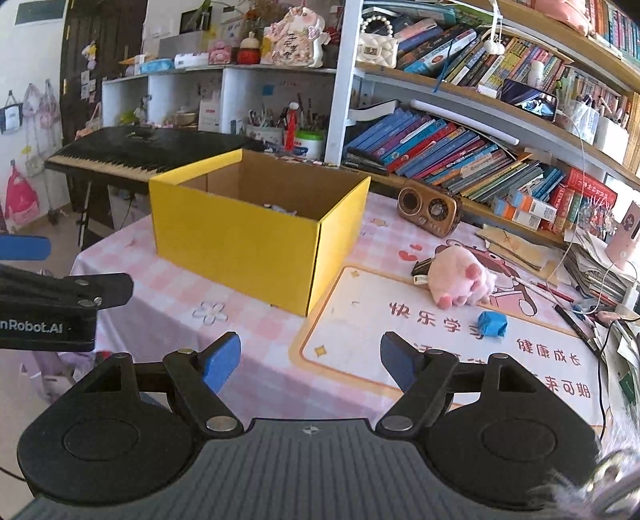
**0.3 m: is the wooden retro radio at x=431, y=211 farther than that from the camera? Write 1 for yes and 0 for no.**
1

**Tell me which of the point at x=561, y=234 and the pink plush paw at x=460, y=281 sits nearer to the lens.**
the pink plush paw at x=460, y=281

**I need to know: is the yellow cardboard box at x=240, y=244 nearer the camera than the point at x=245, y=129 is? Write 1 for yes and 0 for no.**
1

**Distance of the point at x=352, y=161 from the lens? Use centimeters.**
76.5 cm

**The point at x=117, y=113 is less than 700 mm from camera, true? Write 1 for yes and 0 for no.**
0

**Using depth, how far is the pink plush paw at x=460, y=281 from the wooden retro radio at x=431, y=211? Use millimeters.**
253 mm

